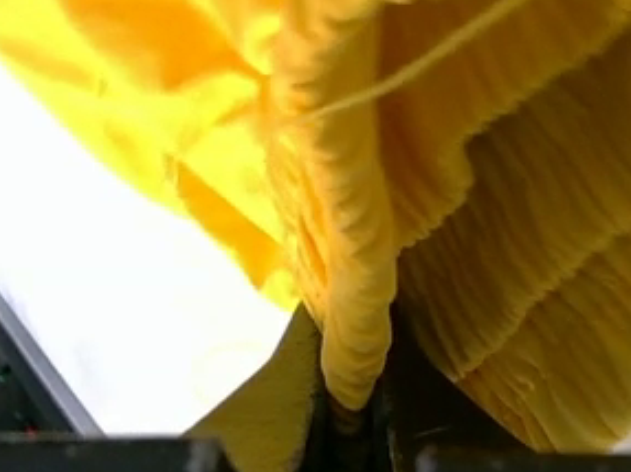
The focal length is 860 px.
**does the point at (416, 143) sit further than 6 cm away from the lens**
Yes.

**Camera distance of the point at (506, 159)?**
13.9 cm.

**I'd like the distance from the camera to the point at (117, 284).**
41.9 cm.

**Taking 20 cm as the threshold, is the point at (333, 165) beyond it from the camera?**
No.

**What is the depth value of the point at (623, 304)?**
14.0 cm.

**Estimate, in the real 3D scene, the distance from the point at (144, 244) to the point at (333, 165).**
26.8 cm.

